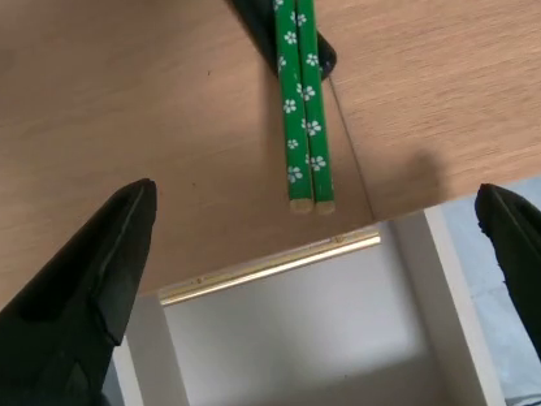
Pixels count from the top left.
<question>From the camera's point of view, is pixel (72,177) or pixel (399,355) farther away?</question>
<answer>Pixel (399,355).</answer>
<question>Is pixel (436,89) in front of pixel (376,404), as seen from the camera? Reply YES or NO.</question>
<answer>YES.</answer>
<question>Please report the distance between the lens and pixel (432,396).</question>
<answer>Approx. 20.8in.</answer>
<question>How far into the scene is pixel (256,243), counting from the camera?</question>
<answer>Approx. 6.3in.</answer>
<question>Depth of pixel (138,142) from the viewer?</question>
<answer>Approx. 6.7in.</answer>
